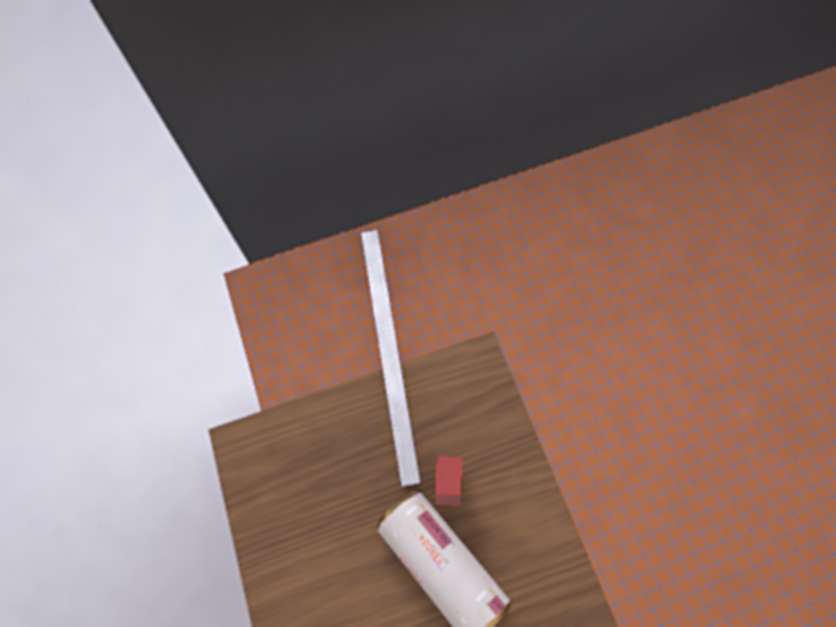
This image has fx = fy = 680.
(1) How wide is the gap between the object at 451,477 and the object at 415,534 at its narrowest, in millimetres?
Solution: 6 mm.
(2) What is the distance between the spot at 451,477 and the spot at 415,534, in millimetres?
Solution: 61 mm.
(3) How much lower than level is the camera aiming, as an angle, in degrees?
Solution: 67 degrees.
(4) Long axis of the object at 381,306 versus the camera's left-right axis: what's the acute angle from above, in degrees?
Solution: 80 degrees.
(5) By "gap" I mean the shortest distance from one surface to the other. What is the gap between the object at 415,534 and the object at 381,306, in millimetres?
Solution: 14 mm.
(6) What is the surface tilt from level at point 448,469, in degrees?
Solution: 0 degrees.
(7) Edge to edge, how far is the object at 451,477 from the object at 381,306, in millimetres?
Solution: 18 mm.
